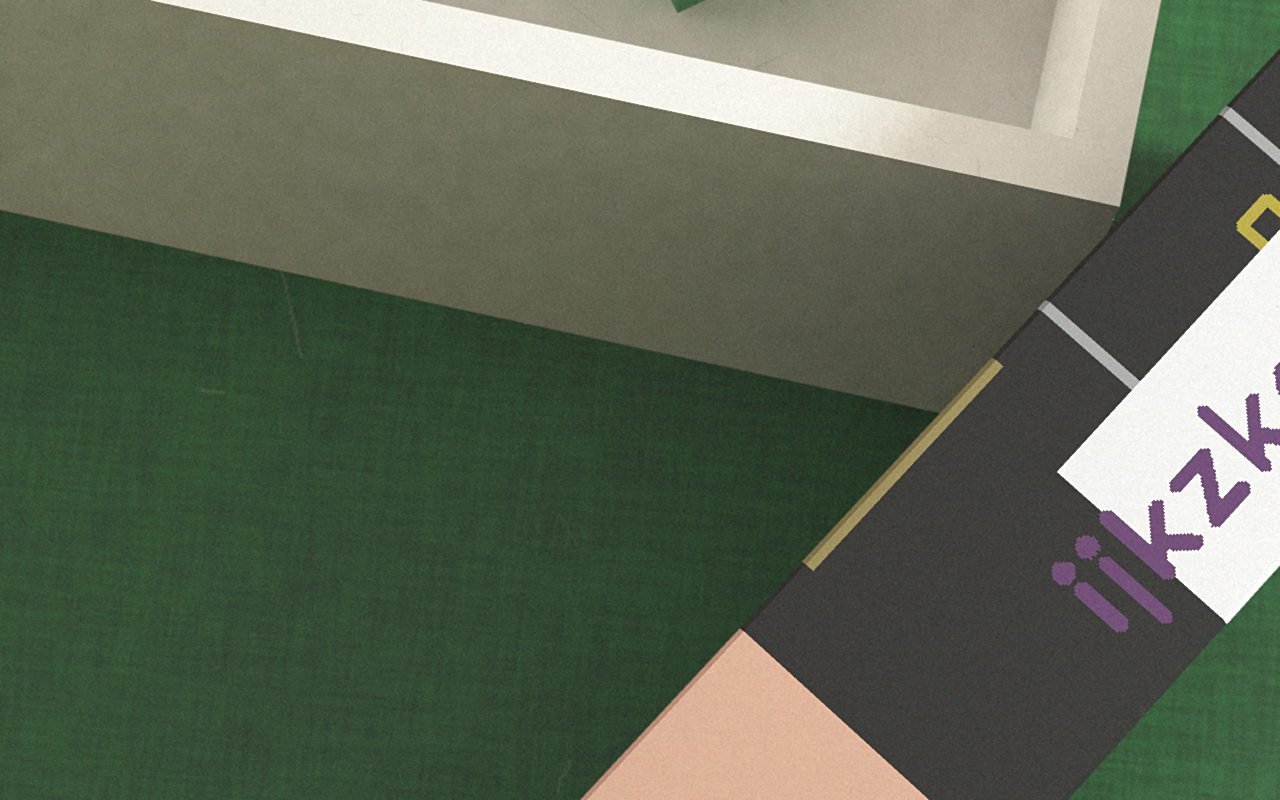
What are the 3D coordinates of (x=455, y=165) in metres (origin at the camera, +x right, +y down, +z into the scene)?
(-0.034, -0.043, 0.671)

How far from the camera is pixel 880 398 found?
2.533 feet

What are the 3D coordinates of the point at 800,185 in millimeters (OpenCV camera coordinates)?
(28, -37, 635)

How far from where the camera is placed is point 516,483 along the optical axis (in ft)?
2.524

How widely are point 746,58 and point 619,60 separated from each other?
178 mm

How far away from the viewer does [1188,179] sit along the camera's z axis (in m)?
0.576

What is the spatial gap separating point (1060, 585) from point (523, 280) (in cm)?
20.7

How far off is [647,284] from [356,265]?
2.79 inches

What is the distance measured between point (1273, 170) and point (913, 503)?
7.8 cm

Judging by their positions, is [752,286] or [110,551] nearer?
[752,286]

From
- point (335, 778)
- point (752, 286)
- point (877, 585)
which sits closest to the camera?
point (877, 585)

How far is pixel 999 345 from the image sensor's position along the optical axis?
709mm

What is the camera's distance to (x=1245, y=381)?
569mm

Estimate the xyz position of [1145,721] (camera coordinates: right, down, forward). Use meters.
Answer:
(0.104, 0.066, 0.758)

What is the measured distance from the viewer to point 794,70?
786 millimetres

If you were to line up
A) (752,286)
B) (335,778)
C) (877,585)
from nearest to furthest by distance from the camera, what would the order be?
(877,585) → (752,286) → (335,778)

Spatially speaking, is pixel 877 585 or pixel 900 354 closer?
pixel 877 585

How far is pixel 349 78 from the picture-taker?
63.2cm

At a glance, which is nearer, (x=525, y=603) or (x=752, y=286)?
(x=752, y=286)

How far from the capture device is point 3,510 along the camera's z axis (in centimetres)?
76.8

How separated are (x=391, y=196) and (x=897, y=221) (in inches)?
4.31

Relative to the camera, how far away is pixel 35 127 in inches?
27.97

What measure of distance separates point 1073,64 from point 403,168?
0.124 meters
